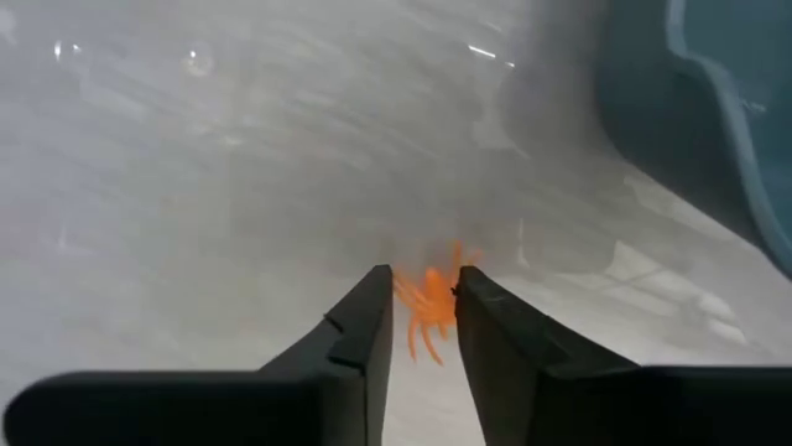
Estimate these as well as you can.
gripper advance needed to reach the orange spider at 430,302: 1 centimeter
